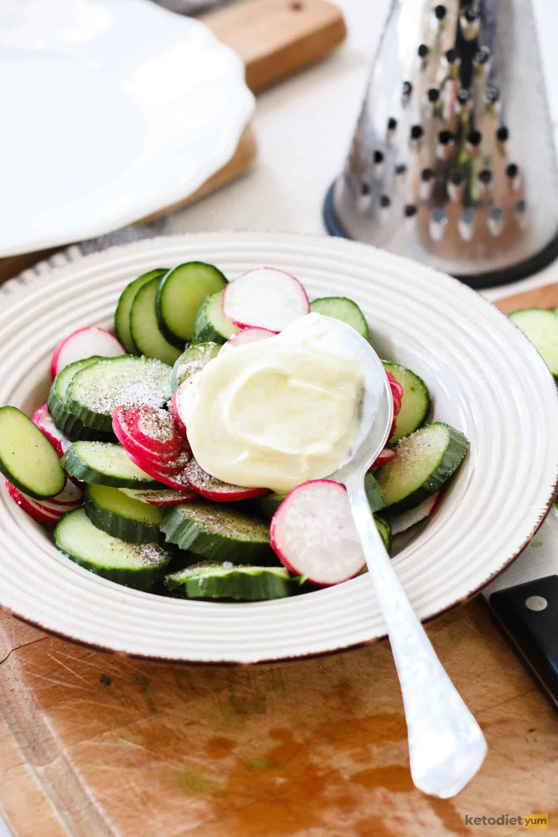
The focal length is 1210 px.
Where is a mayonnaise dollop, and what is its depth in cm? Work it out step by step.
Location: (275, 407)
Endpoints: (193, 453), (360, 360)
Apparent size = √((360 − 193)² + (453 − 360)²) = 191 px
True size ≈ 6.9 cm
Distance = focal length × true size ÷ apparent size = 1210 × 6.9 ÷ 191 = 43.7 cm
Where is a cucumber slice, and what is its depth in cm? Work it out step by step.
Location: (231, 582)
Endpoints: (165, 579), (290, 584)
Apparent size = √((290 − 165)² + (584 − 579)²) = 125 px
True size ≈ 4.3 cm
Distance = focal length × true size ÷ apparent size = 1210 × 4.3 ÷ 125 = 41.6 cm
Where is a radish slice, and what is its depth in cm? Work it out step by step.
Location: (317, 533)
Endpoints: (301, 484), (334, 583)
Apparent size = √((334 − 301)² + (583 − 484)²) = 104 px
True size ≈ 3.6 cm
Distance = focal length × true size ÷ apparent size = 1210 × 3.6 ÷ 104 = 41.9 cm
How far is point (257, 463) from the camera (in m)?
0.437
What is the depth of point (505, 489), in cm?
43.9
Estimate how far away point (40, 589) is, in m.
0.407
